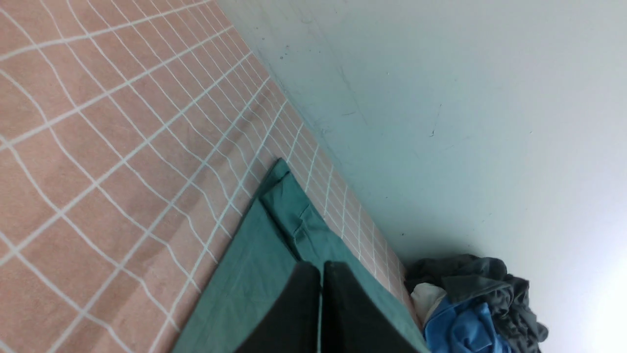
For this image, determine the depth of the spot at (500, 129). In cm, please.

It's roughly 75.6 centimeters from the lens.

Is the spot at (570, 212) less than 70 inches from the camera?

Yes

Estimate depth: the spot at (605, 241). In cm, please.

About 83.2 centimeters.

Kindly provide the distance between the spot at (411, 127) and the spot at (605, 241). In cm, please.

It comes to 43.1 centimeters.

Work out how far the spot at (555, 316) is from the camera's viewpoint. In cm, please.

About 93.8 centimeters.

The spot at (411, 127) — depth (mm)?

I'd estimate 779 millimeters.

